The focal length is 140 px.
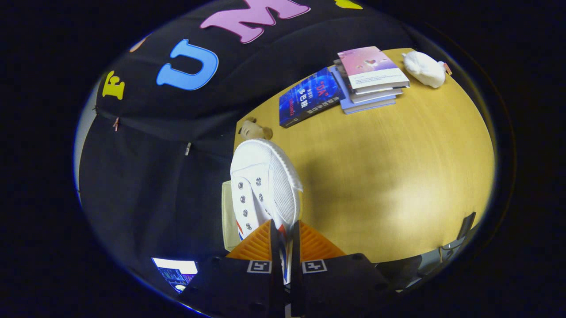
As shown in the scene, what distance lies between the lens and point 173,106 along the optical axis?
0.654 m

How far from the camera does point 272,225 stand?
12.9 centimetres

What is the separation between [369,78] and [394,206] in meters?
0.373

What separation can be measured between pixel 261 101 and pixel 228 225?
2.502 ft

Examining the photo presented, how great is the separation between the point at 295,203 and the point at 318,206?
299mm

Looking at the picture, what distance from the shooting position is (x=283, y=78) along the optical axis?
61.1 centimetres

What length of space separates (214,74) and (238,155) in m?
0.685

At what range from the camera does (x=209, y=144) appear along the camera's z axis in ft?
3.593

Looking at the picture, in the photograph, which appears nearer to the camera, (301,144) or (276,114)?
(301,144)

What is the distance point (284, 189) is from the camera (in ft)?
0.438

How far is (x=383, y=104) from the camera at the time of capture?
1.023ft

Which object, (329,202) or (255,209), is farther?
(329,202)

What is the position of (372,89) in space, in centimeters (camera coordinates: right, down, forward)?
(21.9, -22.1, 27.7)

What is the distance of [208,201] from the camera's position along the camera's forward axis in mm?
992

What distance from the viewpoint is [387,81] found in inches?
9.14

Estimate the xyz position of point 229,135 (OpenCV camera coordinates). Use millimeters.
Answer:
(-488, -284, 1131)

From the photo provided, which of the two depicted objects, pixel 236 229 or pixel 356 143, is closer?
pixel 356 143

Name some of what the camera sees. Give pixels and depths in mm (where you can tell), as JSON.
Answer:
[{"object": "small brown plush toy", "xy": [254, 130], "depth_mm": 613}, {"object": "wooden table", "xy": [398, 176], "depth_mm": 272}, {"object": "white canvas shoe", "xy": [265, 181], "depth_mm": 142}, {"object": "dark blue book", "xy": [310, 97], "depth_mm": 435}, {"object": "white plush toy", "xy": [425, 68]}]
